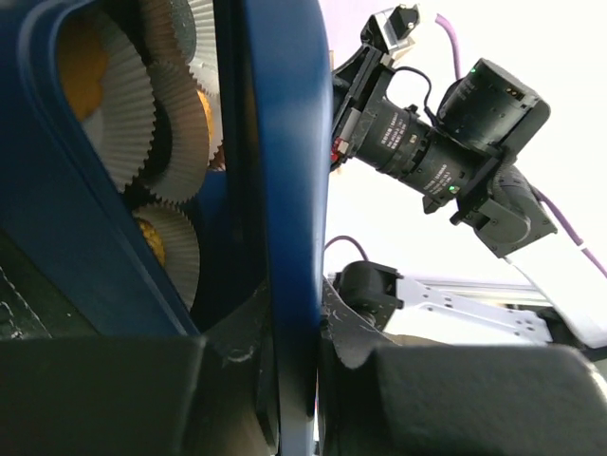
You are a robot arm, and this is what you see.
The 3D distance between pixel (382,202) and pixel (490,182) comes to 17.0 in.
As the crow flies, pixel (255,432) to pixel (193,278) is 7.0 in.
Between pixel (592,333) and pixel (468,34), the one closer to the camera is pixel (592,333).
The distance from the camera to pixel (193,278) comes out to 9.2 in.
Out of pixel (169,233) and pixel (490,182), closest to the camera is pixel (169,233).
The distance from pixel (169,233) to pixel (592,333) is 17.6 in.
Ranking pixel (255,432) and pixel (382,202) by depth, the farther comes out as pixel (382,202).
